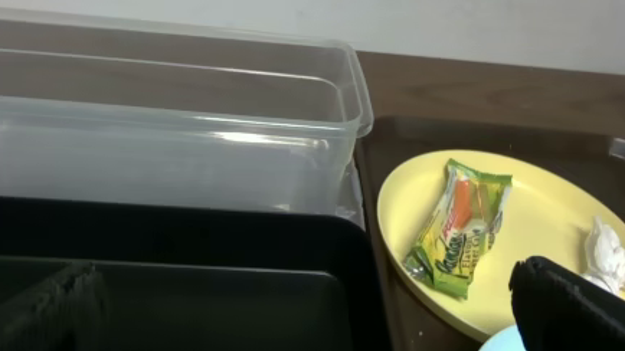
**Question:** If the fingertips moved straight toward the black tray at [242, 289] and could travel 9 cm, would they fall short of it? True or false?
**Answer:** true

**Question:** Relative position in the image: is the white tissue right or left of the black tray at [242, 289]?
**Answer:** right

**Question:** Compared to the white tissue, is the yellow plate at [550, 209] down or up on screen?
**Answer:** up

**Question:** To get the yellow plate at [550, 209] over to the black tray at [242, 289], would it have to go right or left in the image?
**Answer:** left

